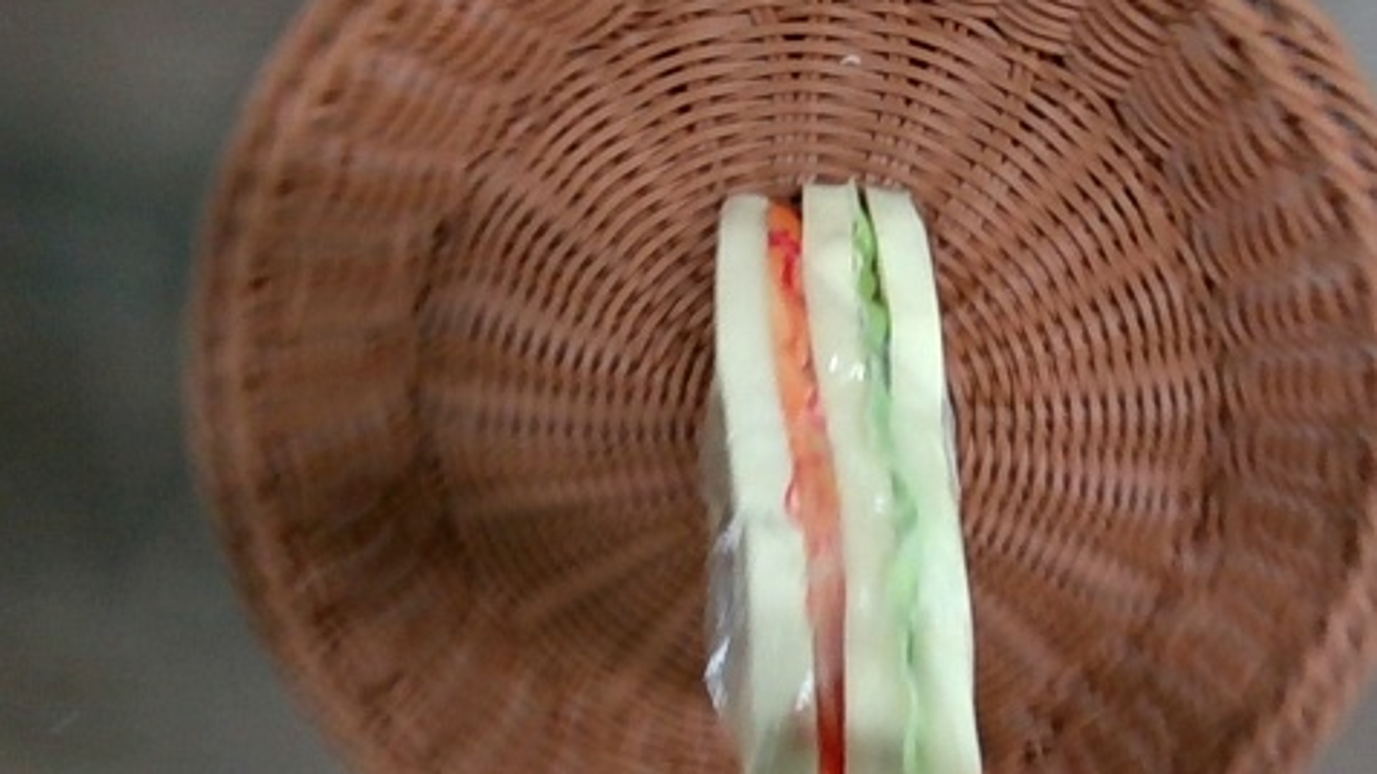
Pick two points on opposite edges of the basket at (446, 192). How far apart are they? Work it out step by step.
Actual size: about 28.6 cm
Edge pixels: (278, 654), (1354, 76)
Apparent size = sqrt((1354 - 278)^2 + (654 - 76)^2) = 1221 px
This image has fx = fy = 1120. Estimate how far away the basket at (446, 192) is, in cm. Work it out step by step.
Depth = focal length * actual size / apparent size = 1120 * 28.6 / 1221 = 26.2 cm
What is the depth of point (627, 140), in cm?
28.5
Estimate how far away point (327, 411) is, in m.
0.286
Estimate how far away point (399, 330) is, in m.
0.296
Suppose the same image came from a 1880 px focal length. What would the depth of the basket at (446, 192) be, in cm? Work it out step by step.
Depth = focal length * actual size / apparent size = 1880 * 28.6 / 1221 = 44.0 cm
